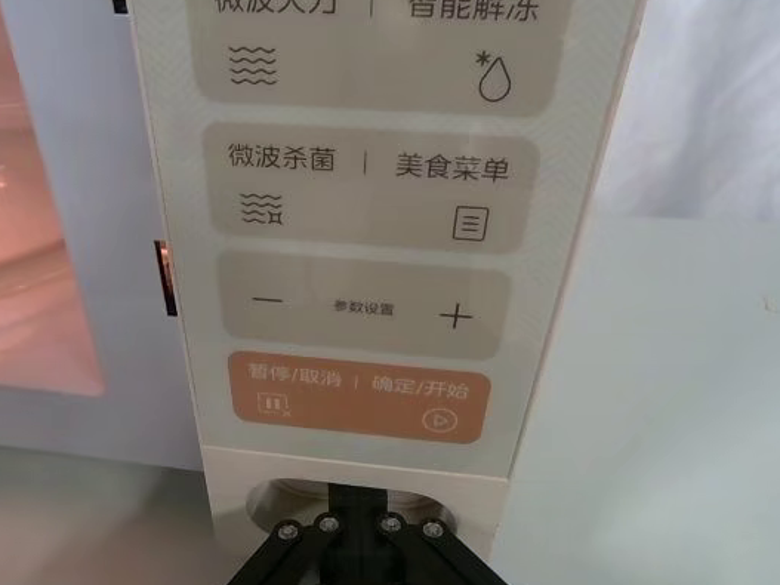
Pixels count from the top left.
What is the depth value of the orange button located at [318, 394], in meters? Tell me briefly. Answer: The distance between the lens and the orange button located at [318, 394] is 0.134 meters.
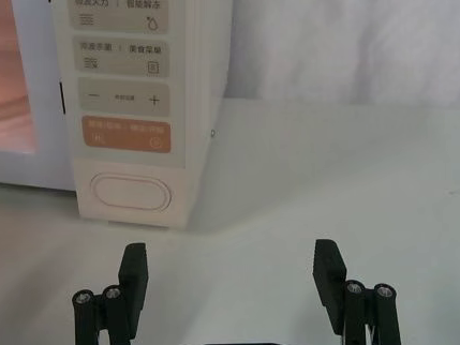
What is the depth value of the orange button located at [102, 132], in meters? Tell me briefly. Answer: The distance between the lens and the orange button located at [102, 132] is 0.275 meters.
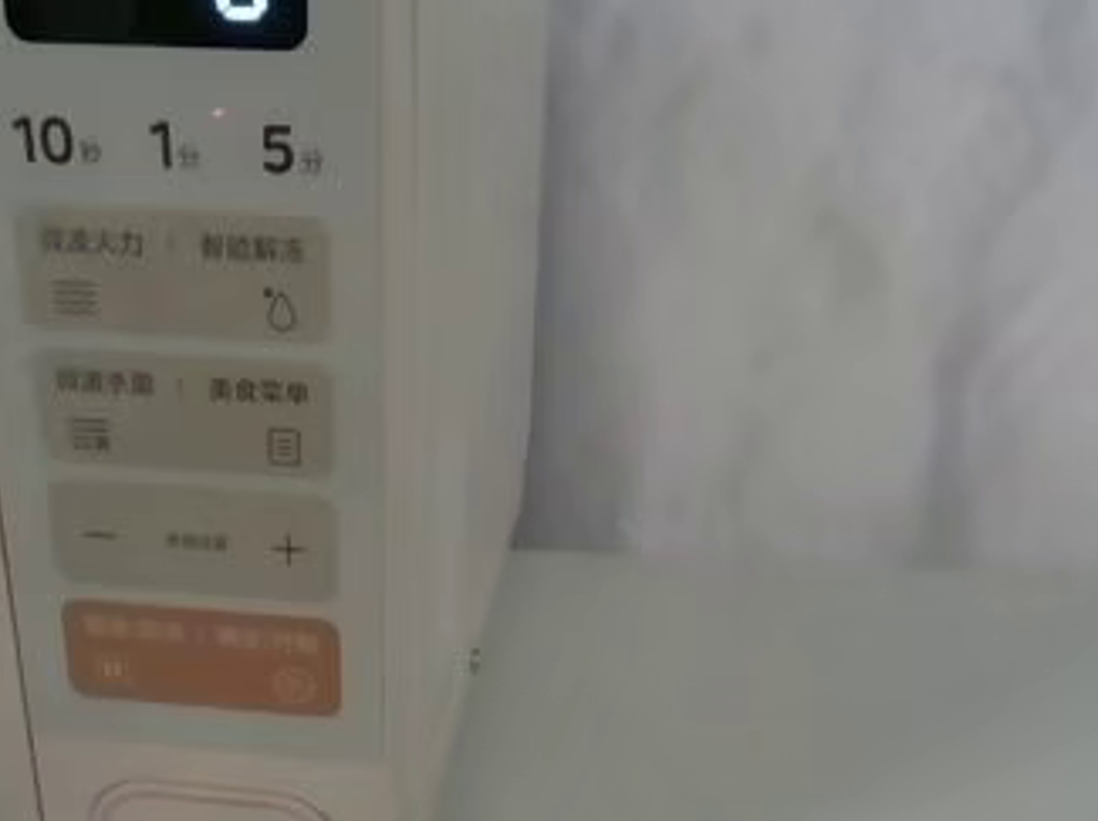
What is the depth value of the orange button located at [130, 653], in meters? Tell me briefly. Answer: The distance between the lens and the orange button located at [130, 653] is 0.276 meters.
